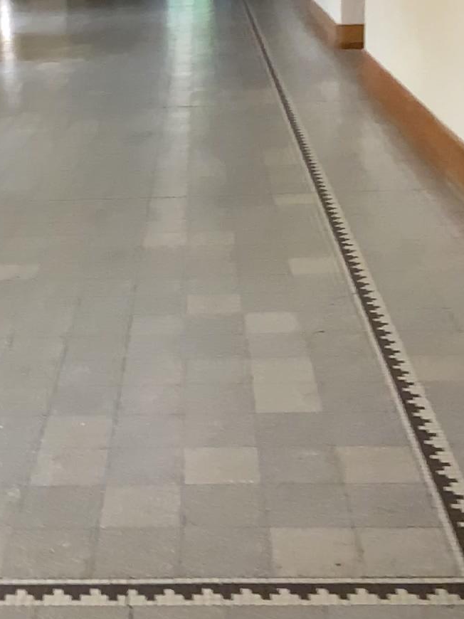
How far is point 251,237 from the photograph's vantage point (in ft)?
15.9

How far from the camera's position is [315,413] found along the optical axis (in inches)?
132

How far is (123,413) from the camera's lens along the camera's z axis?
3344 millimetres

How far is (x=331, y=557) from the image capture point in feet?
8.70

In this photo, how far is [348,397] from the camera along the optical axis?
344 cm

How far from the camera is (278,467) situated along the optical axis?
10.0 feet

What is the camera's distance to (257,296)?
423cm
